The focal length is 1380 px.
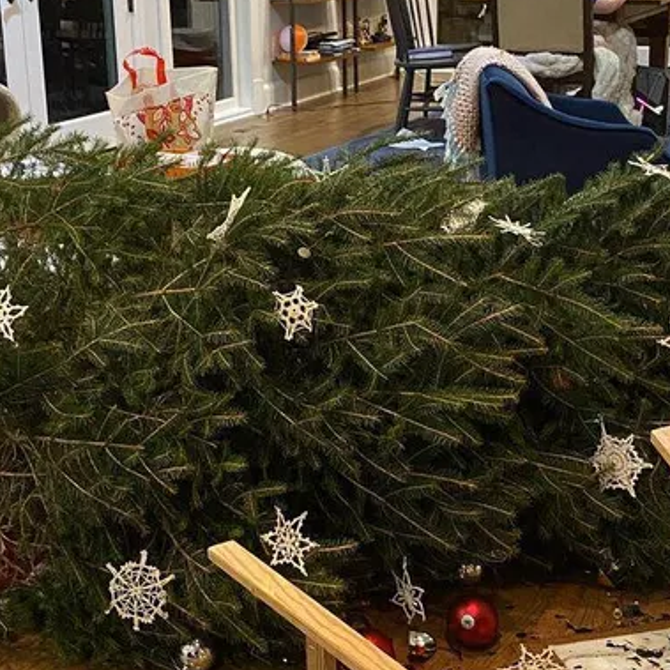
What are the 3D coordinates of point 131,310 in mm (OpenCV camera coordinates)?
(-382, -46, 2601)

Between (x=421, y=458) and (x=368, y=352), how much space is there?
279mm

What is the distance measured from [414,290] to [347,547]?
1.70 feet

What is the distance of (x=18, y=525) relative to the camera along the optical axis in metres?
2.76

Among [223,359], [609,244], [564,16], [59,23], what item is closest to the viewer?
[223,359]

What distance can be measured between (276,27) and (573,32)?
3.58 m

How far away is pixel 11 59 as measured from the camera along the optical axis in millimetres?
7351

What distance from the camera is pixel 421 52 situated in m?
7.78

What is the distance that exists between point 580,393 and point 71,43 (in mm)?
5537

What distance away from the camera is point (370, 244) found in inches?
108

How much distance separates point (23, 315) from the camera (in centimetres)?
265

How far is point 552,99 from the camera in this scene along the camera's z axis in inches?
190

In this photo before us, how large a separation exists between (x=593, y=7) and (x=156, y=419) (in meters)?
4.59

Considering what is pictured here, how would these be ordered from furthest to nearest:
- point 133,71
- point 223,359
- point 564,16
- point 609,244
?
1. point 564,16
2. point 133,71
3. point 609,244
4. point 223,359

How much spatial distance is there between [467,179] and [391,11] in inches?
188

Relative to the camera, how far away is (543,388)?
2950mm

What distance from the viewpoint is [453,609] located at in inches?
107

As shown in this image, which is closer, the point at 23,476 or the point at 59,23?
the point at 23,476

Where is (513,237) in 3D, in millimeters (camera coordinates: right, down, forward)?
(374, -204, 2901)

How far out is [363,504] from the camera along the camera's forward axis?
9.14ft

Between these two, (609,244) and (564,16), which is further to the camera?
(564,16)

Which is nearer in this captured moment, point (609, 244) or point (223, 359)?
point (223, 359)

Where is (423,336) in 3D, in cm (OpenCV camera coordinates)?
(17, 0, 265)
